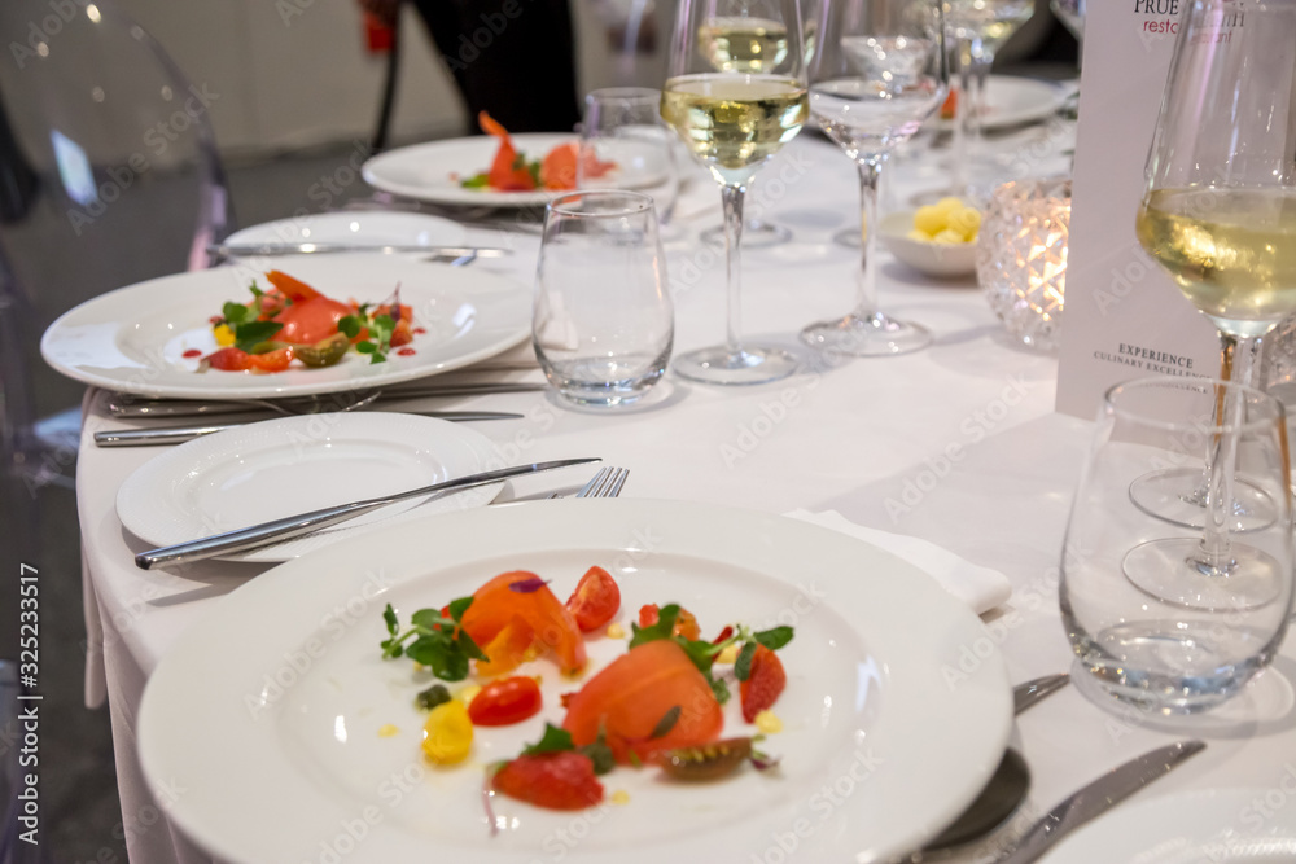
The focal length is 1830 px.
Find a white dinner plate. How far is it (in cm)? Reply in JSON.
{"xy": [188, 301], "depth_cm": 108.8}
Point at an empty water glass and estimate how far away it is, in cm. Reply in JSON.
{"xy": [601, 297], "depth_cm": 91.8}
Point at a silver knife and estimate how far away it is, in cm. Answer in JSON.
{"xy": [322, 520], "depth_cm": 77.5}
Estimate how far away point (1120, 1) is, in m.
0.85
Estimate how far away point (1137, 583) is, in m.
0.65
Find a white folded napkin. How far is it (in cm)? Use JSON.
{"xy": [924, 560], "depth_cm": 74.7}
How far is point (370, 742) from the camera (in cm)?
64.9
